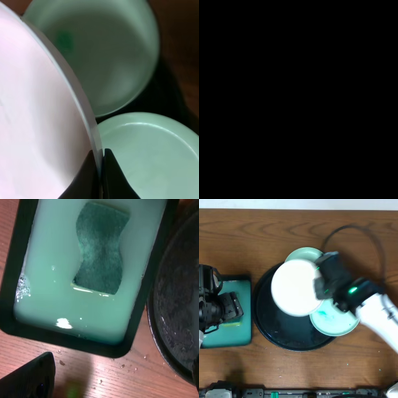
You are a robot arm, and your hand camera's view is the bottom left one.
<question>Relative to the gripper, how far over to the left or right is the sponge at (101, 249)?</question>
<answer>Left: 30mm.</answer>
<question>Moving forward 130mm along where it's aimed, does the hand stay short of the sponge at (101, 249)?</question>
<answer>Yes.</answer>
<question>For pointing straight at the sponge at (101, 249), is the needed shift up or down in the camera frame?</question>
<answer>Up.</answer>
